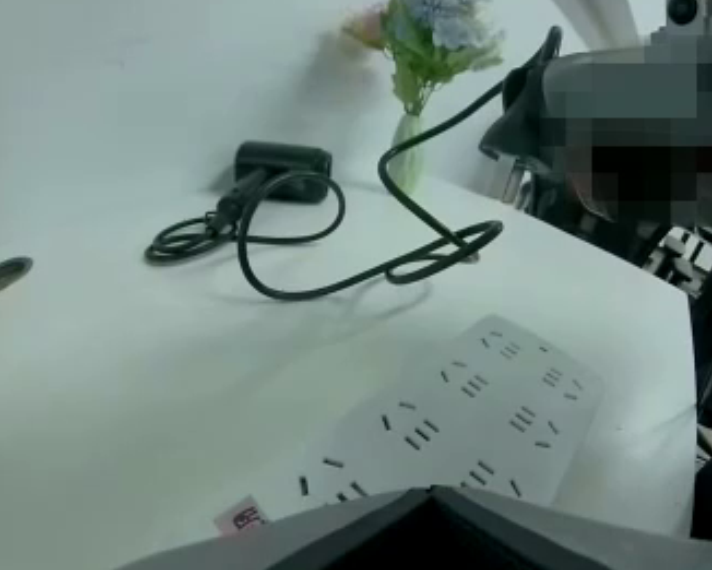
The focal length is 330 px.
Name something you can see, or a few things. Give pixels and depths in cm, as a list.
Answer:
- strip (472,405): 14.3 cm

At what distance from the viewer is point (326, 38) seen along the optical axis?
473 mm

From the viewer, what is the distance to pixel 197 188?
1.525 ft

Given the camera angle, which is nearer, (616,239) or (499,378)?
(499,378)

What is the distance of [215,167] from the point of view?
1.533 ft

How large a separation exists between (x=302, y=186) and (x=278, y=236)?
0.366 ft

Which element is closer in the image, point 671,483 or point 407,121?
point 671,483

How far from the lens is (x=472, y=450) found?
0.122m

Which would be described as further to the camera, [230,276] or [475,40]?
[475,40]

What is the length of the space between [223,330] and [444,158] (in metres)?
0.761

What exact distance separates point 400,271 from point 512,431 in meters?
0.202

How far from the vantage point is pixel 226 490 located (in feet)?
0.433

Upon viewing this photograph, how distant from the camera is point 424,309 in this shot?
265mm

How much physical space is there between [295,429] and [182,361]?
9.0 centimetres

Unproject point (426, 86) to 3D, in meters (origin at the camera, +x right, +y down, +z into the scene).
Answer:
(0.097, -0.309, 0.466)

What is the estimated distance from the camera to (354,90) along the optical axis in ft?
1.815

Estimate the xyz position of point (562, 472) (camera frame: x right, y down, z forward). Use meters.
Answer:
(0.086, 0.081, 0.109)

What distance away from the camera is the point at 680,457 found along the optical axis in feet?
0.445
